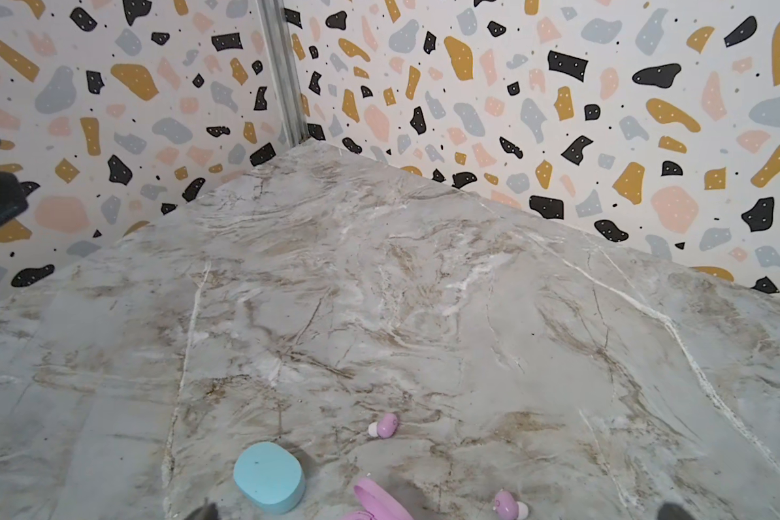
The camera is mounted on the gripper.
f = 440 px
(1) If a marble started at the pale blue charging case located at (267, 468) and rolled straight toward the right edge of the photo, would it cross the photo's centre line?
Solution: yes
(2) A hand reaching in from which edge of the photo is more likely to knock the pale blue charging case located at (267, 468), right or left?
Solution: left
